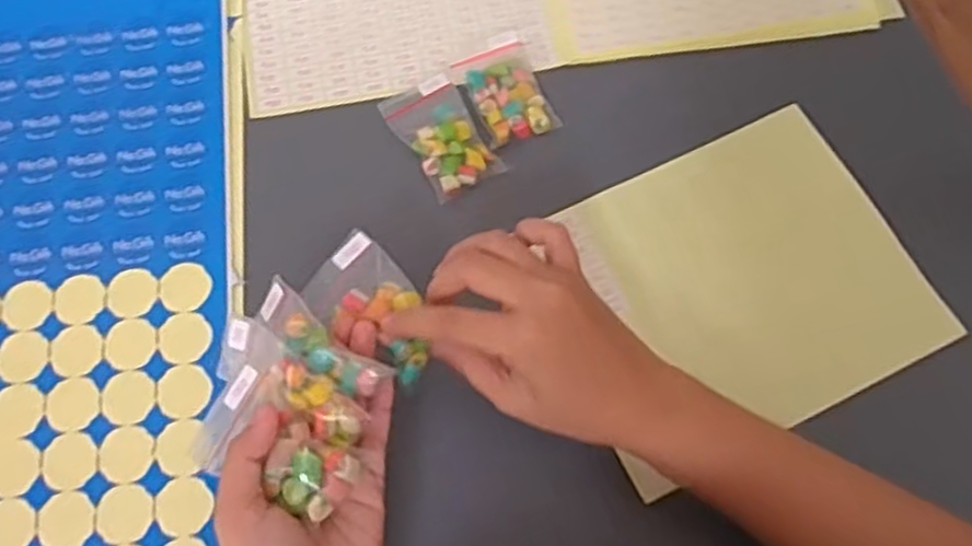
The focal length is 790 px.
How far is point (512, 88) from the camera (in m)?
0.495
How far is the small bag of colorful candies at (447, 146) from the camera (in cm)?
48.7
